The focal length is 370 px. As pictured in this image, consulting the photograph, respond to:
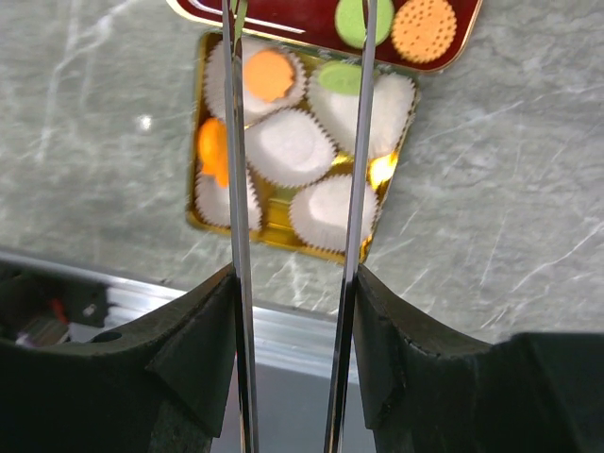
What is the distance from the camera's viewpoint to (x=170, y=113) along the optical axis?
1.151 feet

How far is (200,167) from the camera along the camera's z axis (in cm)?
32.8

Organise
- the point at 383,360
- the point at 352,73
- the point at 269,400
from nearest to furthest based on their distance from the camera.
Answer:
the point at 383,360, the point at 352,73, the point at 269,400

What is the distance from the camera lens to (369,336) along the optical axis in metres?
0.096

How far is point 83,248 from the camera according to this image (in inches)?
17.04

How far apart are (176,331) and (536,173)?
358mm

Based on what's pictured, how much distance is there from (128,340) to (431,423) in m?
0.056

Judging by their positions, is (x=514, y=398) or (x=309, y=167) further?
(x=309, y=167)

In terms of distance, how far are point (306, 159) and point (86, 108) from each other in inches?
8.70

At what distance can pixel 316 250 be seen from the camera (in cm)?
35.7

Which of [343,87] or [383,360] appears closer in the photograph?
[383,360]

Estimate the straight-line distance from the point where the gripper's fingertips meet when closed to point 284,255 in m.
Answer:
0.258

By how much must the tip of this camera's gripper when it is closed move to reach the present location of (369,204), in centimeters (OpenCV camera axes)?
(6.1, -3.7, 19.4)

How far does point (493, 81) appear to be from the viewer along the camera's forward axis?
30.9 cm

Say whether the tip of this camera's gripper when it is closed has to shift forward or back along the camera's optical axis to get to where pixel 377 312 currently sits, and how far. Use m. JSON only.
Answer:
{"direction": "back", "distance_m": 0.057}

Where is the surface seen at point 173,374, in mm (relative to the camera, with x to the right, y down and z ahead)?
(-27, 30, 73)

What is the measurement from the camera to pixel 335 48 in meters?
0.306

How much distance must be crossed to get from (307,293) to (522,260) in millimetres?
229

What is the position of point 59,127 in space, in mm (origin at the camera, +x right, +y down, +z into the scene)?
(-250, -97, 369)

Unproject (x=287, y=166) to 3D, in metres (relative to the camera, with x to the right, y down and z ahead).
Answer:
(-0.020, -0.053, 0.338)

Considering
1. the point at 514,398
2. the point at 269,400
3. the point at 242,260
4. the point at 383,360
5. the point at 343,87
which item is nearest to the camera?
the point at 514,398

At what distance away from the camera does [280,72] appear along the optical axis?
0.304 m

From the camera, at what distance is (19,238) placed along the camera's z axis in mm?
437

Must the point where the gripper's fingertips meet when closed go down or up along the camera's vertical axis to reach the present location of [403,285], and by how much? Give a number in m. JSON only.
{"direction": "down", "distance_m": 0.048}

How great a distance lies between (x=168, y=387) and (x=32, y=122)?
413 mm

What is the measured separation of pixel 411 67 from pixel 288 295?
26.9 cm

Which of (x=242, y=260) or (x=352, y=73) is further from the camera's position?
(x=352, y=73)
